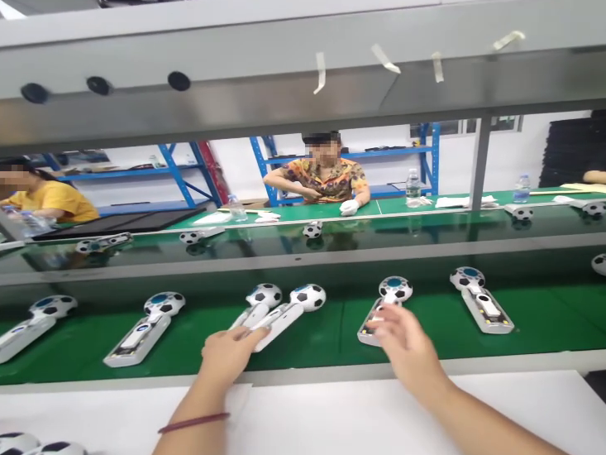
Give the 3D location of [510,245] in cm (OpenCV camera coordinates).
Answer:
(60.0, 6.9, 64.6)

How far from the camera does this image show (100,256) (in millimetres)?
1245

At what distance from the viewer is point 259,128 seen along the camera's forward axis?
5.868 feet

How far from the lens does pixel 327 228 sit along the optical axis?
159.0 cm

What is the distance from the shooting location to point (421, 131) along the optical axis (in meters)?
3.072

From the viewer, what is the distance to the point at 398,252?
33.14 inches

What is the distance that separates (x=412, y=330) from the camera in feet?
0.934

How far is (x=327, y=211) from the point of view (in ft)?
4.414

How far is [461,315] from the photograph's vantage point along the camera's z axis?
0.414 meters

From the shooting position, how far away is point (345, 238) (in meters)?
1.689
